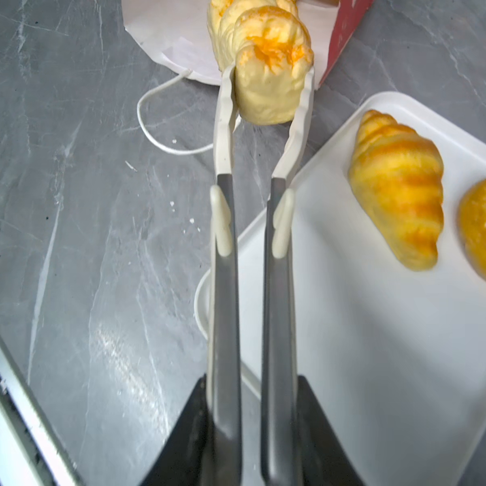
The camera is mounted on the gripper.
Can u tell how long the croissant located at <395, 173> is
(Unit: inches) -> about 4.5 in
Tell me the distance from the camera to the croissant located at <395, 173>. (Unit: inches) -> about 8.9 in
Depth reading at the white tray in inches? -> about 8.7 in
